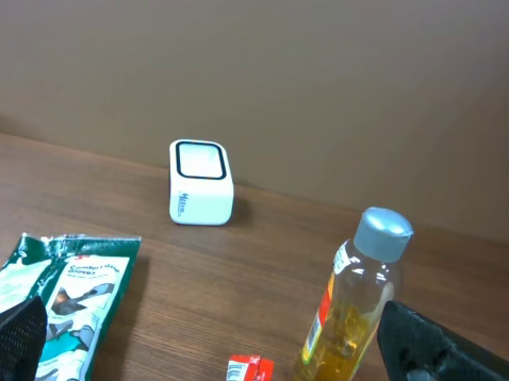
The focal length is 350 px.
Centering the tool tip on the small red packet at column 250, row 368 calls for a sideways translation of 2.7 centimeters to the right.
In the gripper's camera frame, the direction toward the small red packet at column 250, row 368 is down.
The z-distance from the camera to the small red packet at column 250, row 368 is 24.9 centimeters.
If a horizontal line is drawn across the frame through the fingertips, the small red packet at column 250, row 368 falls below it.
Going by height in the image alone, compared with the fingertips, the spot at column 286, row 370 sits lower.
